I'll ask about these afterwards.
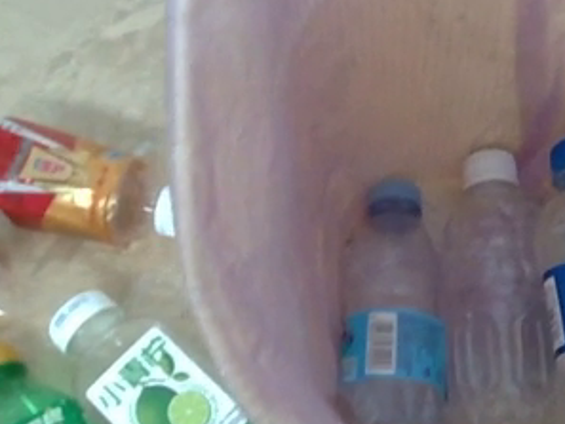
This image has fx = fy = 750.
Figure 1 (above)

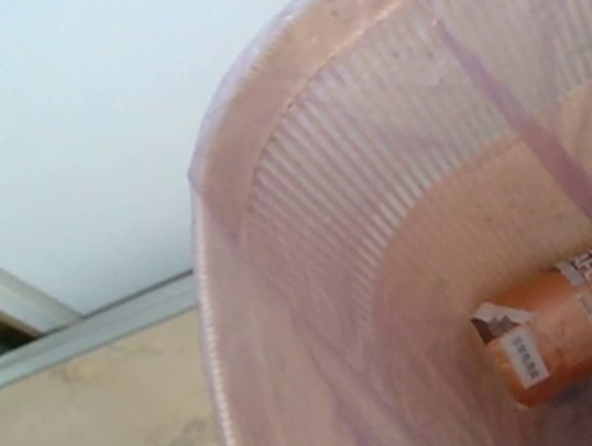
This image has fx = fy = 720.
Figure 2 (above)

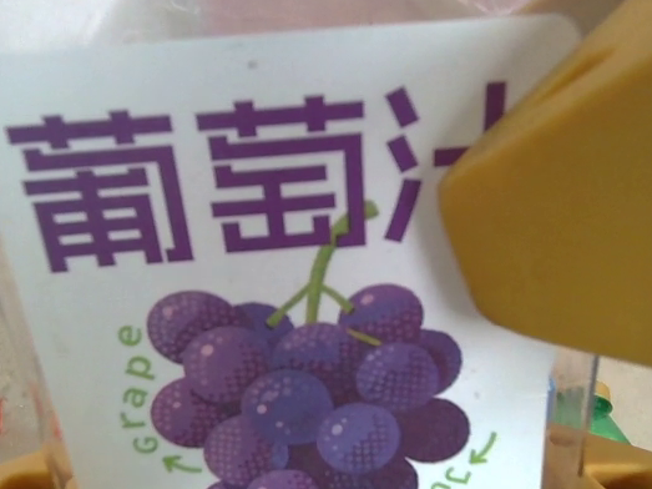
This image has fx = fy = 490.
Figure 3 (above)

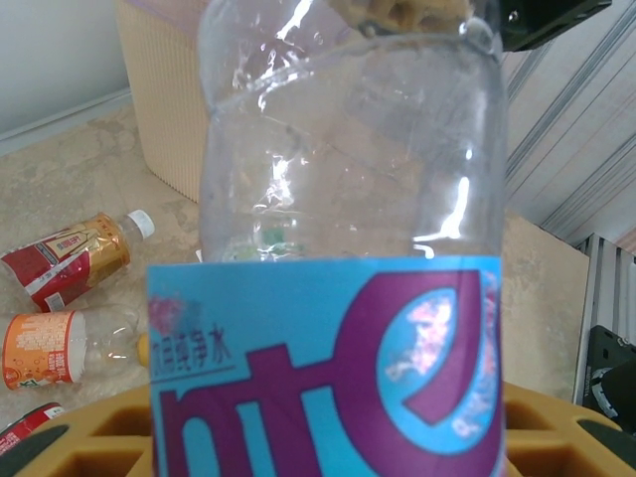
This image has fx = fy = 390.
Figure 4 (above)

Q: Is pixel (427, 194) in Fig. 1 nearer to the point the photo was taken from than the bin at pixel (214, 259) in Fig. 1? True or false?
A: false
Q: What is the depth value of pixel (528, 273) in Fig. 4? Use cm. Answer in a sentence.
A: The camera is 55.2 centimetres from pixel (528, 273) in Fig. 4.
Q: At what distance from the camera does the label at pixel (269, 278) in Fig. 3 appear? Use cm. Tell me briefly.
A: About 5.3 centimetres from the camera.
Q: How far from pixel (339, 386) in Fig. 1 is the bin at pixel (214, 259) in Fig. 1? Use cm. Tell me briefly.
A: Approximately 22.4 centimetres.
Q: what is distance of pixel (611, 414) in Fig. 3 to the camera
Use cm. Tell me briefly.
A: Roughly 43.0 centimetres.
